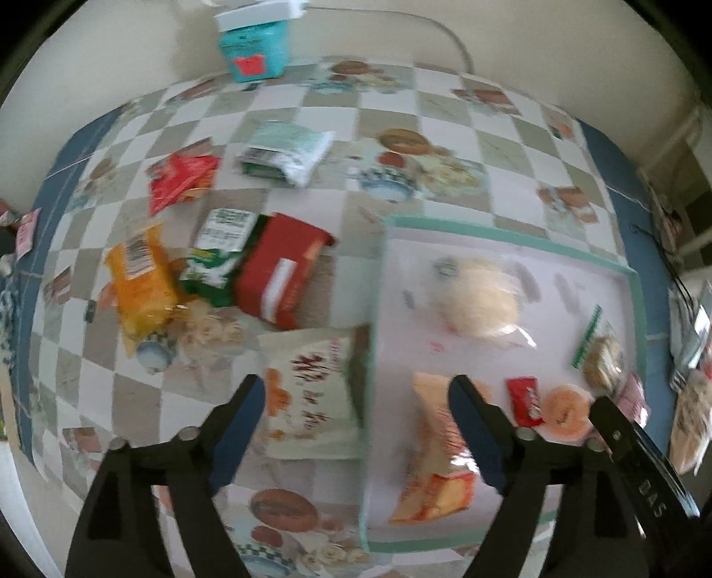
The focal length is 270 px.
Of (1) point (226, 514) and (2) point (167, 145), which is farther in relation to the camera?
(2) point (167, 145)

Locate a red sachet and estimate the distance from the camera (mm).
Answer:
(178, 178), 172 mm

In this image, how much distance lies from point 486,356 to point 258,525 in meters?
0.221

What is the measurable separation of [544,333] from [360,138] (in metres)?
0.245

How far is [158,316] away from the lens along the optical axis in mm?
162

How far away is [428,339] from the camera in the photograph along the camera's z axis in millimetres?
186

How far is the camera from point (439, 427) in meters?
0.135

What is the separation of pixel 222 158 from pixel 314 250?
0.537 ft

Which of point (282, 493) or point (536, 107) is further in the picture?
point (536, 107)

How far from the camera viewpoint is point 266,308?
0.170 m

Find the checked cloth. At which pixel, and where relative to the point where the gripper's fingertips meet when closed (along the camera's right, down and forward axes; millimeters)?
(311, 98), offset (-50, -278, 120)

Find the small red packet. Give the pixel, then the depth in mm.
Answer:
(525,400), 167 mm

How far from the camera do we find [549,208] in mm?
221

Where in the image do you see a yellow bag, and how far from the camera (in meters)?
(138, 275), 0.155 meters

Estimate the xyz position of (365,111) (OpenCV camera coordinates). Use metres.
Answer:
(0.012, -0.212, 0.244)

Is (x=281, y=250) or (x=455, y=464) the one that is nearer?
(x=455, y=464)

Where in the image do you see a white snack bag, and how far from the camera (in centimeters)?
(311, 400), 16.0 centimeters

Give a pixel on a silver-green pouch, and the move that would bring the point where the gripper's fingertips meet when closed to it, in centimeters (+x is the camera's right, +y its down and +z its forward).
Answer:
(285, 151), offset (-5.7, -16.1, 6.3)

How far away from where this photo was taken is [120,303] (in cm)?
14.8

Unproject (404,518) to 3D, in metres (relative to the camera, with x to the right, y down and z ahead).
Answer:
(0.030, 0.128, 0.125)

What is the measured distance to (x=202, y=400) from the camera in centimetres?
17.5

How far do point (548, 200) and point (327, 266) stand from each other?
244 millimetres

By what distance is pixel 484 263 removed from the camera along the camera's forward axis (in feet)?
0.524
